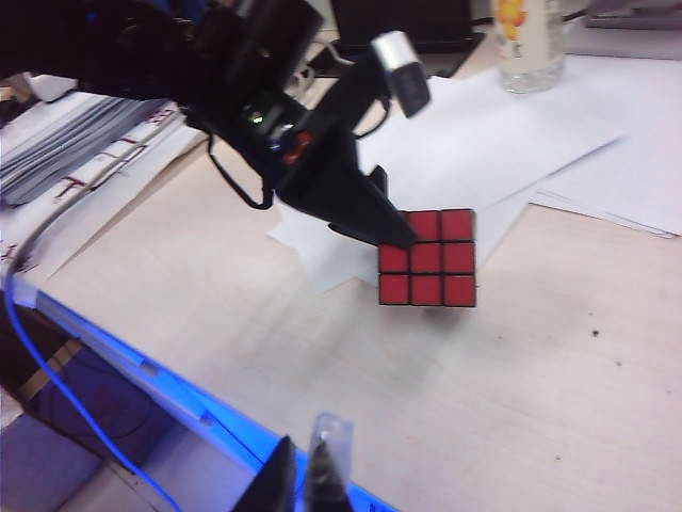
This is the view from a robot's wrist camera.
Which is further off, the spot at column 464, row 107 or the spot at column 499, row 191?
The spot at column 464, row 107
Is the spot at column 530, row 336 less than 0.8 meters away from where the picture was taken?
Yes
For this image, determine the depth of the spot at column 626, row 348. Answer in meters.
Approximately 0.294 meters
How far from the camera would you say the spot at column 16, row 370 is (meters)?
Approximately 1.107 meters
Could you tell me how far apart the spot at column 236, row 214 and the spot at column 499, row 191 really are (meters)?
Approximately 0.274 meters
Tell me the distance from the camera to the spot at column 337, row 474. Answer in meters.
Approximately 0.085 meters
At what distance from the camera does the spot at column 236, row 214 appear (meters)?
Approximately 0.528 meters
